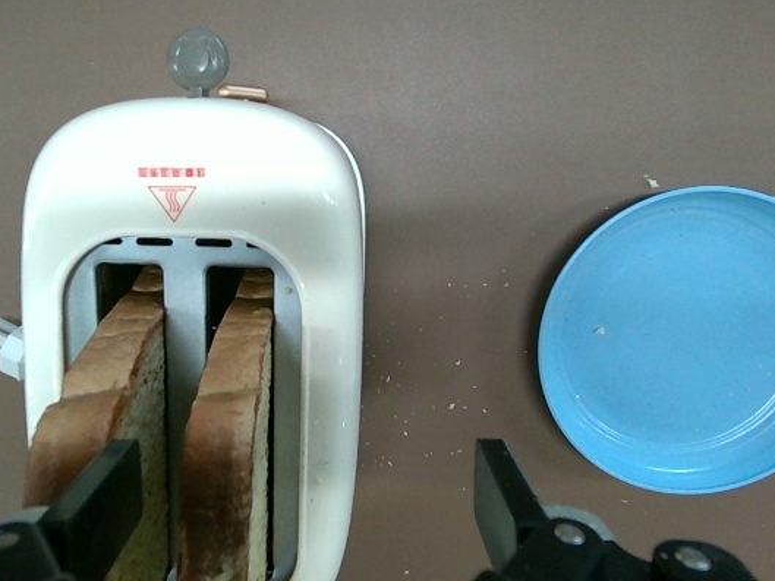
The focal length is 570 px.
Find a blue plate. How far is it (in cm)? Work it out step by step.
Pixel: (673, 340)
Opposite edges: (673, 192), (673, 492)
Size in the image = 492 − 192 = 300 px
Real size ≈ 19.5 cm
Distance = focal length × real size / size in the image = 570 × 19.5 / 300 = 37.0 cm
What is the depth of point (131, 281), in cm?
23.9
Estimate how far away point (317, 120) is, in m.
0.36
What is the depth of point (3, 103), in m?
0.36
